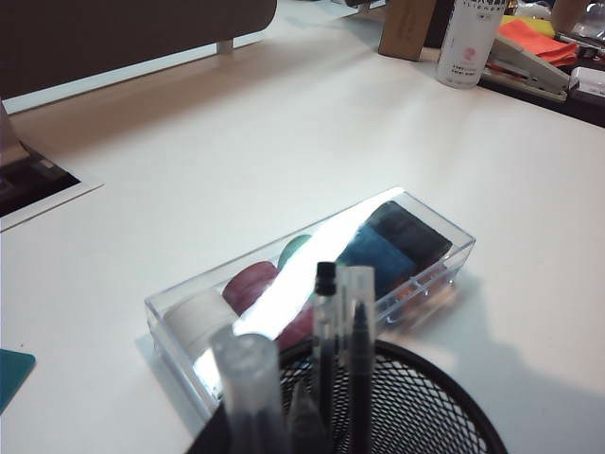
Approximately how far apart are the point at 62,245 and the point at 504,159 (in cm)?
43.7

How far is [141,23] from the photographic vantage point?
0.48 m

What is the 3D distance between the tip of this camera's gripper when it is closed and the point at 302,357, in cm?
5.4

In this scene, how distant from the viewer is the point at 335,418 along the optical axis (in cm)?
15.1

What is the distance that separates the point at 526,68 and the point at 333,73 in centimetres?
28.1

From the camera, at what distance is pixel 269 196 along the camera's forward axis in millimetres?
375

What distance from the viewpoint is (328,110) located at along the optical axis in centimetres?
51.9

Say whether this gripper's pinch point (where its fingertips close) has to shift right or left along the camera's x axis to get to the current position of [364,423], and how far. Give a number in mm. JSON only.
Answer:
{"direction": "right", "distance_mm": 28}

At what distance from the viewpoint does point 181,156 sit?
0.41m

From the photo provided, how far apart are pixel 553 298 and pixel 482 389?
112 millimetres

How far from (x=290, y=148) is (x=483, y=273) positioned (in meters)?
0.22

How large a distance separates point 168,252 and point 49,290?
3.00 inches

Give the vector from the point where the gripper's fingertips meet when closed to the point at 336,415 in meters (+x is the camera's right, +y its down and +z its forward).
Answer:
(0.018, 0.028, 0.057)

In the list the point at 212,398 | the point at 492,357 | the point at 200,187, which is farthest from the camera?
the point at 200,187

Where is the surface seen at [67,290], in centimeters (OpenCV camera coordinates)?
(-15.4, 4.0, 27.4)

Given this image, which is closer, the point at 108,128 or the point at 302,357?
the point at 302,357

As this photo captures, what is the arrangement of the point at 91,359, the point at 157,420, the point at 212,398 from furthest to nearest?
the point at 91,359, the point at 157,420, the point at 212,398

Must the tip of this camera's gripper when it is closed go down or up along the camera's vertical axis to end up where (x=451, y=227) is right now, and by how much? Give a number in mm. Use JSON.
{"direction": "up", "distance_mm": 38}

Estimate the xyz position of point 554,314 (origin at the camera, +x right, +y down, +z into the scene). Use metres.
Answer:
(0.176, 0.062, 0.311)

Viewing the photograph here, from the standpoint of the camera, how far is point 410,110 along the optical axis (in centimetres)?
54.8

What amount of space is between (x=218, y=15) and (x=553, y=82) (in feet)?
1.56

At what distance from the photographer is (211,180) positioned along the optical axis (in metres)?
0.38

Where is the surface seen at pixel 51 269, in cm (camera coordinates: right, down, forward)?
(-17.2, 2.7, 28.6)

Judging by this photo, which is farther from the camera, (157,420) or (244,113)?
(244,113)

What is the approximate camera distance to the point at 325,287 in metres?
0.14

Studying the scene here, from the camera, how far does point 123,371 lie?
23.9 cm

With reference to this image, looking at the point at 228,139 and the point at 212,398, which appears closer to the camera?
the point at 212,398
